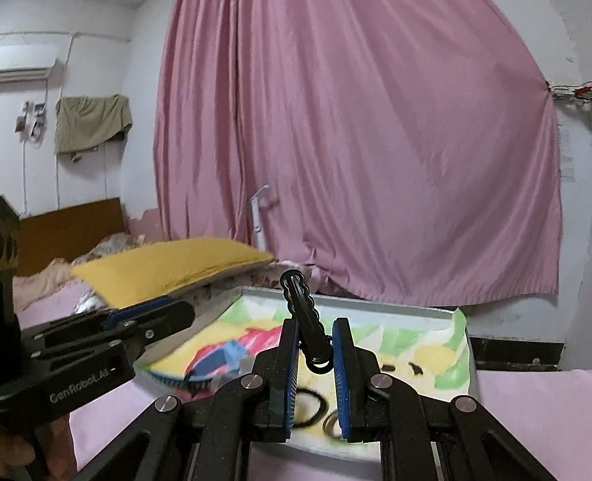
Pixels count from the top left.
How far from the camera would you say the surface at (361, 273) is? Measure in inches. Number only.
55.1
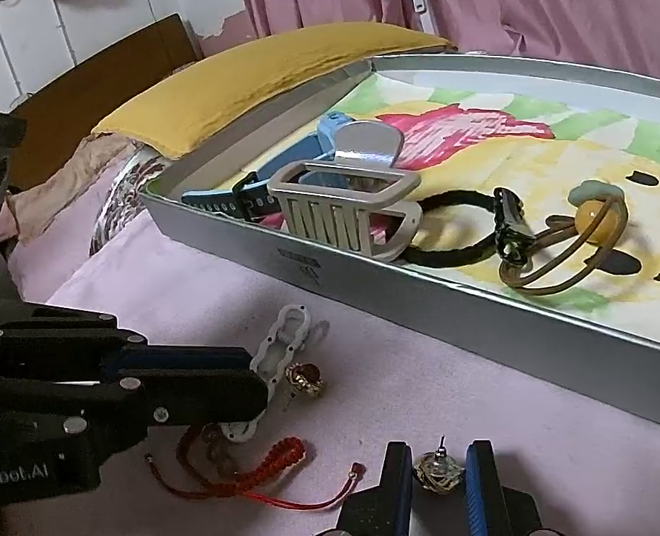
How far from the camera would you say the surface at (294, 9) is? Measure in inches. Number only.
66.8
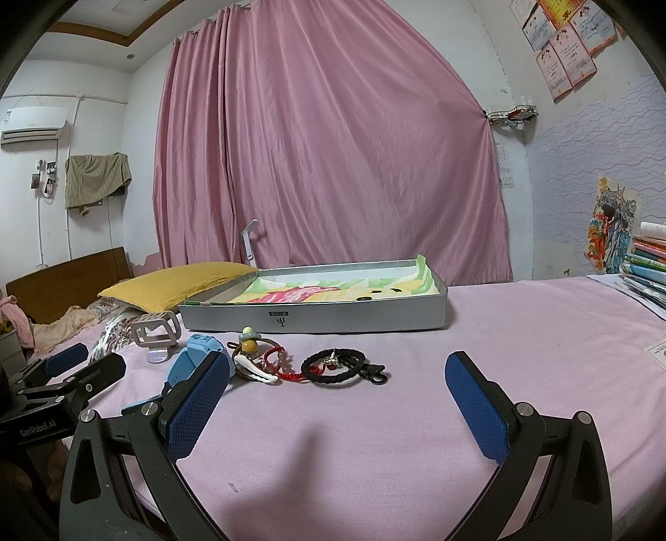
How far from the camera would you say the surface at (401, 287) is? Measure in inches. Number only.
16.4
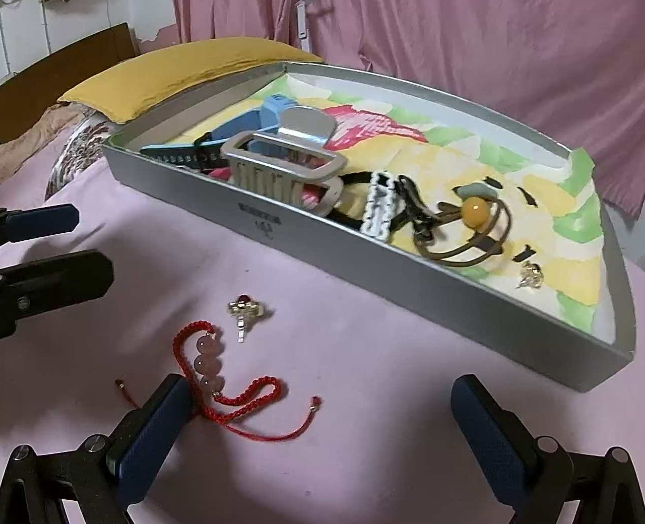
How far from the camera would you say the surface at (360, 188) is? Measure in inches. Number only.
7.3
